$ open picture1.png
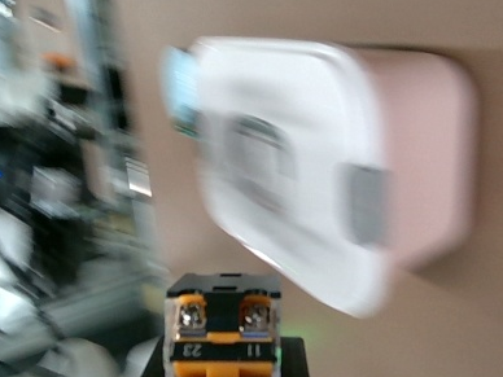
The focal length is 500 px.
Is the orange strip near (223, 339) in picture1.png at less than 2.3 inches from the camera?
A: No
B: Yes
A: No
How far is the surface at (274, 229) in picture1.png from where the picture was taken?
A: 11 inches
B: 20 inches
B: 20 inches
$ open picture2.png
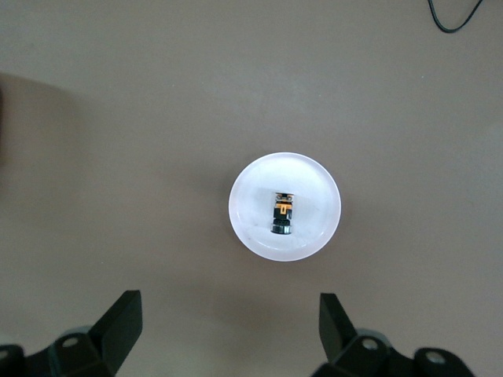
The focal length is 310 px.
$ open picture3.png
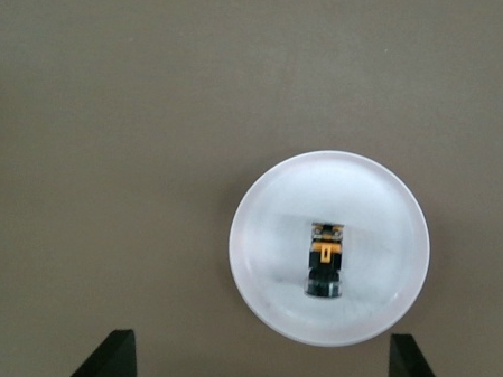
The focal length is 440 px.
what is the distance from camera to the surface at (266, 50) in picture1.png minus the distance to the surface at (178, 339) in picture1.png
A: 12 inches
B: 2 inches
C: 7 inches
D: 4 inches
A: 12 inches
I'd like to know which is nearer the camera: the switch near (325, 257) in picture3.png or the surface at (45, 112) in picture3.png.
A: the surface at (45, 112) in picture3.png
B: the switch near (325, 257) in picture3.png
B: the switch near (325, 257) in picture3.png
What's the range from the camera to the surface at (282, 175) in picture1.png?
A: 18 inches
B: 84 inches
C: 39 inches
A: 18 inches
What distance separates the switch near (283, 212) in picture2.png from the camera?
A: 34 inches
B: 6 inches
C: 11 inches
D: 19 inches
D: 19 inches
